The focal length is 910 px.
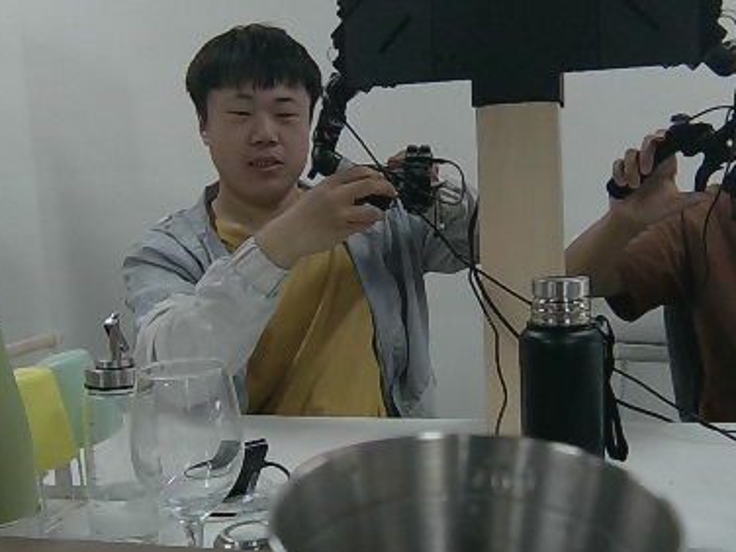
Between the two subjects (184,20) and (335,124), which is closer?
(335,124)

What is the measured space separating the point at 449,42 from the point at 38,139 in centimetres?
189.4

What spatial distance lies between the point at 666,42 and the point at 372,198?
1.266 ft

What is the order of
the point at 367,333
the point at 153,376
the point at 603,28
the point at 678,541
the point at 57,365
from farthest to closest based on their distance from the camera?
the point at 367,333
the point at 603,28
the point at 57,365
the point at 153,376
the point at 678,541

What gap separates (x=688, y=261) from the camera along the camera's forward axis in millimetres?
1479

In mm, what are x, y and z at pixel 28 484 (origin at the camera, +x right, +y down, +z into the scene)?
(-244, 150, 652)

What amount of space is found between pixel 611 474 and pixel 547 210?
0.80 m

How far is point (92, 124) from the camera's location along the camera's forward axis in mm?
2600

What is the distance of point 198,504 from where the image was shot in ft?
2.01

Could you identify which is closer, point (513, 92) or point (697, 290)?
point (513, 92)

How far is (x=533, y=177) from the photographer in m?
1.05

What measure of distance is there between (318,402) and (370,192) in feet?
1.24

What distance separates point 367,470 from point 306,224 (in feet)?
2.82

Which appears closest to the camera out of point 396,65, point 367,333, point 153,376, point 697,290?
point 153,376

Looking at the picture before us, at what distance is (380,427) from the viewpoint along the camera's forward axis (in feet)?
3.82

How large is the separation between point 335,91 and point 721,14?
0.46 metres

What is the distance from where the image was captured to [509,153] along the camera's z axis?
1.06 meters

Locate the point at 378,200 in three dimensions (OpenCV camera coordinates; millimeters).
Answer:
(14, -95, 1153)

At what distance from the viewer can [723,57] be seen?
3.356 ft

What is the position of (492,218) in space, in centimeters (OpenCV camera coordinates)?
(14.6, -6.8, 107.3)

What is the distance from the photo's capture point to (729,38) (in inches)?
40.21

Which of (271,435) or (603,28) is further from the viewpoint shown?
(271,435)

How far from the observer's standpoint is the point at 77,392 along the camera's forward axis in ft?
2.75
